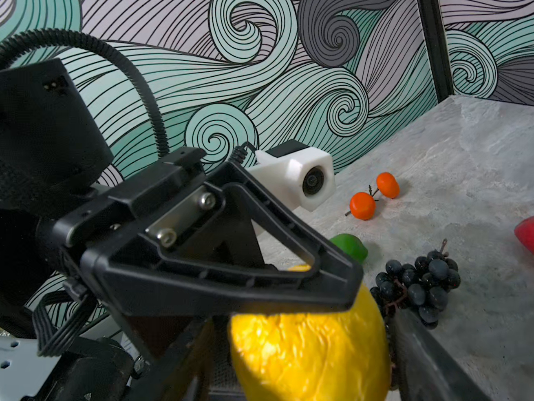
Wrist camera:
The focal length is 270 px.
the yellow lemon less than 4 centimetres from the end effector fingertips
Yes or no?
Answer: yes
